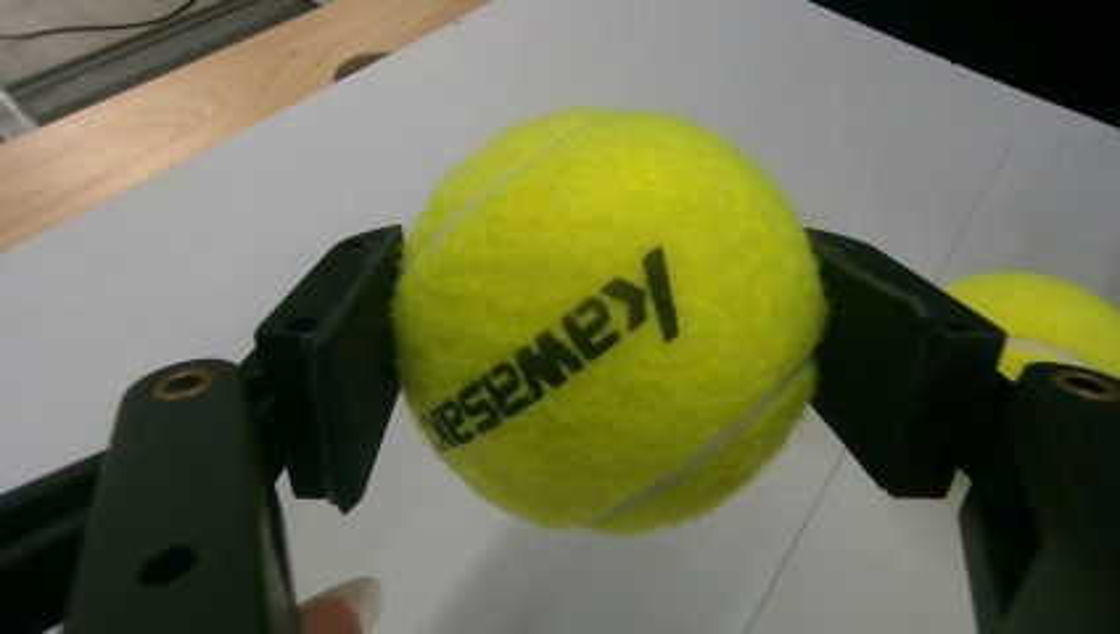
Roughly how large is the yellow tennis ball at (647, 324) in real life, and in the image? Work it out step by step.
Physical size ~ 6.8 cm
Edge pixels: (394, 296), (814, 343)
Size in pixels = sqrt((814 - 394)**2 + (343 - 296)**2) = 423 px
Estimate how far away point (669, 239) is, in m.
0.079
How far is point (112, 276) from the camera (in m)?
0.225
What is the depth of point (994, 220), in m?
0.286
